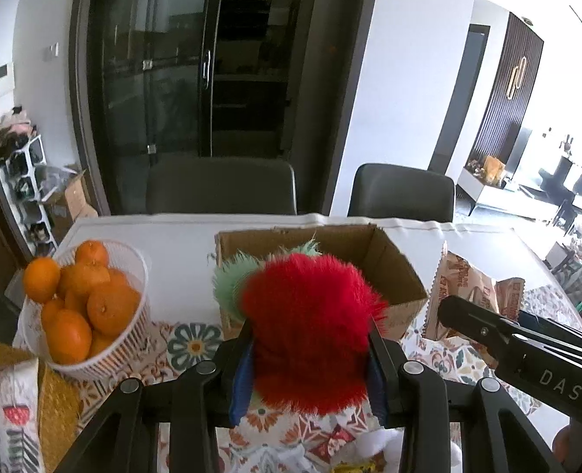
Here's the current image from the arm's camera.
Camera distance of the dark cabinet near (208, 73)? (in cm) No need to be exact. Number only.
114
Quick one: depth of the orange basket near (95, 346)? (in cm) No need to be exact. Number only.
26
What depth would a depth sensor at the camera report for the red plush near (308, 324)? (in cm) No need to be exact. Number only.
9
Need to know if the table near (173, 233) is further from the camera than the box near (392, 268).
Yes.
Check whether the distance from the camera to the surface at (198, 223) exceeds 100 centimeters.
No.
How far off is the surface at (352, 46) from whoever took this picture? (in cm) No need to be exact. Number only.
107
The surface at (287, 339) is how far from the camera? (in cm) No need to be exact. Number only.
9
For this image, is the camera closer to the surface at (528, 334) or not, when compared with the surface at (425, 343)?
Yes.
